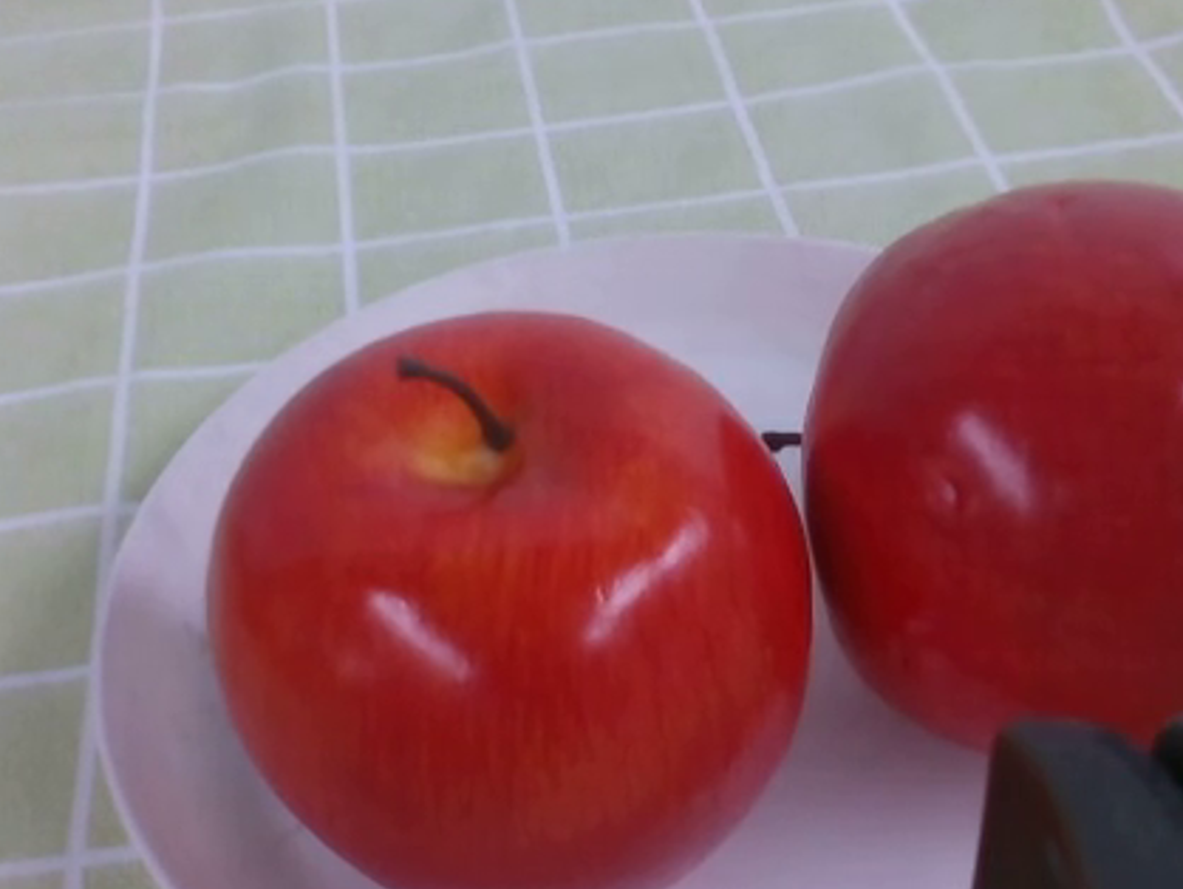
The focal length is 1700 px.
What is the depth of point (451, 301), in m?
0.327
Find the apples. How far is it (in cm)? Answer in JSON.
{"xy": [505, 604], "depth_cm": 19.9}
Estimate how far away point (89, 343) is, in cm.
36.3
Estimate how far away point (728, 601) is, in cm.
20.7
